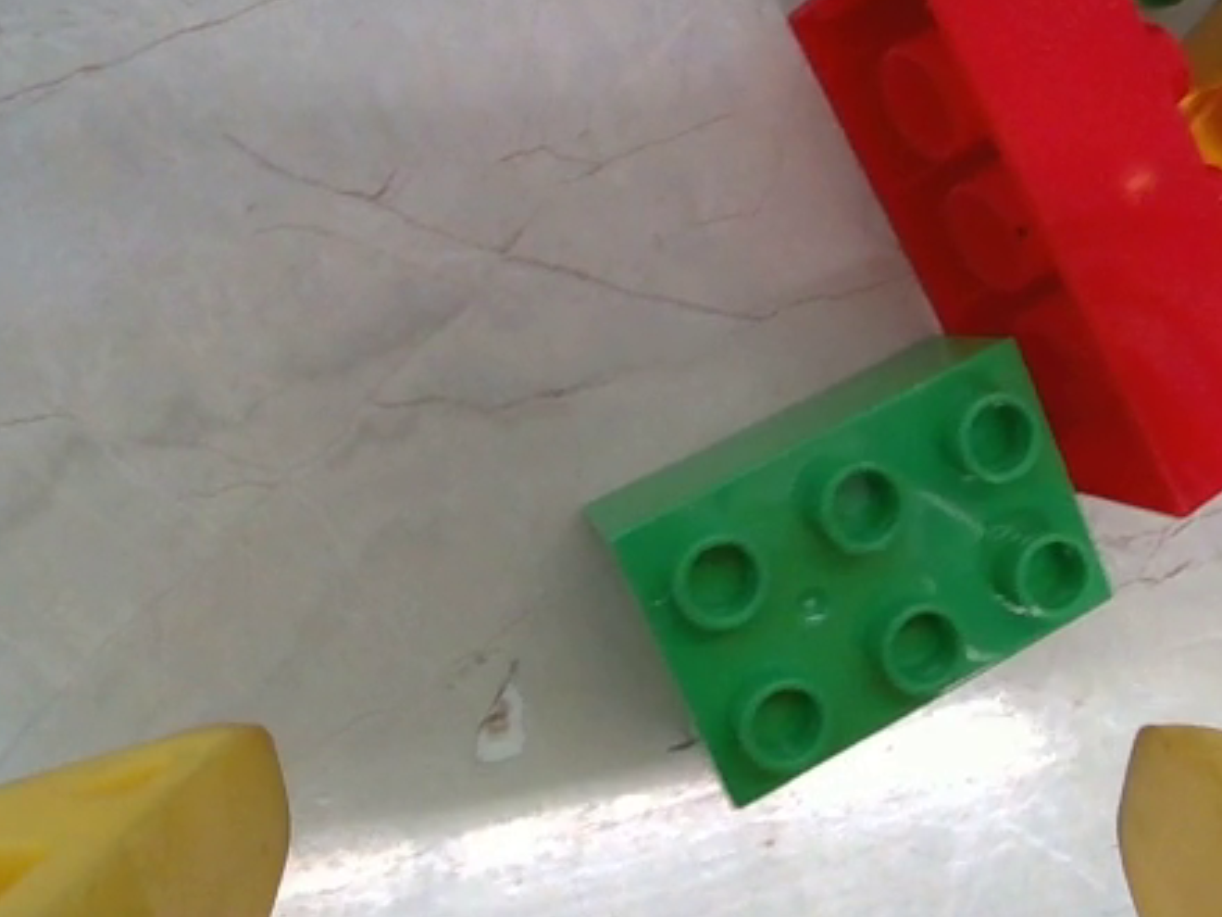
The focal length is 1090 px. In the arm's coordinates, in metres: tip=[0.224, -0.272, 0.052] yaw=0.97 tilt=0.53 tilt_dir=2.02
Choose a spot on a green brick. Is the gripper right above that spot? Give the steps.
Green brick: pixel (845, 568)
Going straight down, the gripper lands at: (619, 680)
Offset right in the image ≈ 0.019 m
Offset up in the image ≈ 0.015 m
Image right, in the arm's axes = (cos(yaw), sin(yaw)) = (cos(0.97), sin(0.97)) = (0.565, 0.825)
Image up, in the arm's axes = (-sin(yaw), cos(yaw)) = (-0.825, 0.565)
Move = offset right × image right + offset up × image up = 0.019 × (0.565, 0.825) + 0.015 × (-0.825, 0.565) = (-0.002, 0.024) m
New position = tip + move = (0.224, -0.272) + (-0.002, 0.024) = (0.222, -0.248) m
Length of the move = √((-0.002)² + 0.024²) = 0.024 m
Lined up (within 0.02 m)? 0.024 ≥ 0.02, so no
